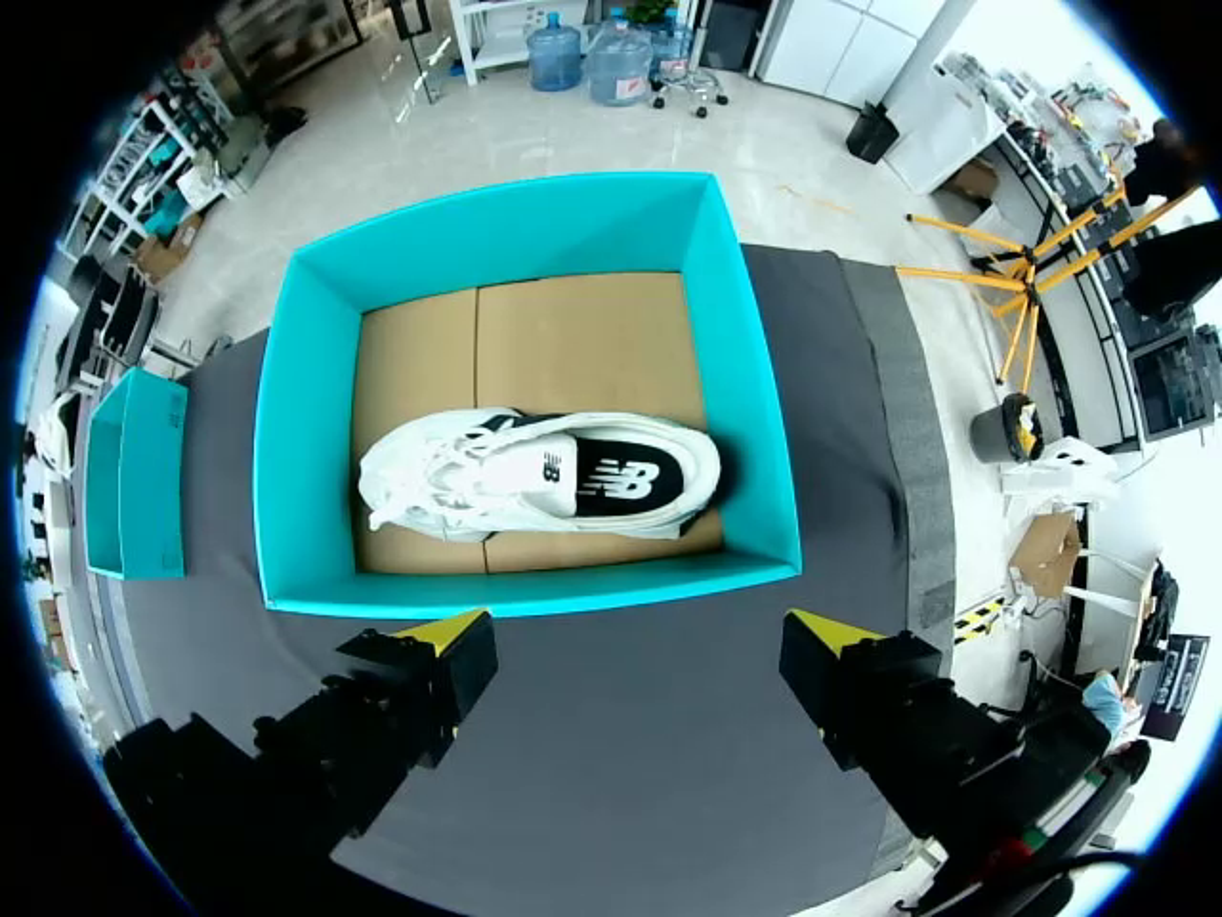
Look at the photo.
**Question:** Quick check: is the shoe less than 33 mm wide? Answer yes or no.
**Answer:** No

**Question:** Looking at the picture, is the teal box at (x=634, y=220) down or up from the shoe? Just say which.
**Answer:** Up

